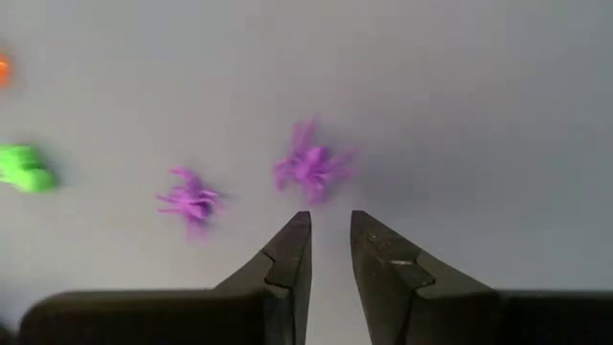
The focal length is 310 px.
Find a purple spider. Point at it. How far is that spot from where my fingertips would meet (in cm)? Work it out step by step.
Where the fingertips would meet: at (335, 226), depth ≈ 10.9 cm
Purple spider: at (309, 167), depth ≈ 12.0 cm
Ahead = object depth - fingertip depth = 12.0 - 10.9 = 1.1 cm
Right of the fingertips ≈ -0.9 cm
Down from the fingertips ≈ -2.1 cm
Total distance = √(ahead² + right² + down²) = √(1.1² + (-0.9)² + (-2.1)²) = 2.5 cm
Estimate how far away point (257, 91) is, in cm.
12.1
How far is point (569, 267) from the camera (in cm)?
9.8
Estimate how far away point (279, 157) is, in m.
0.123
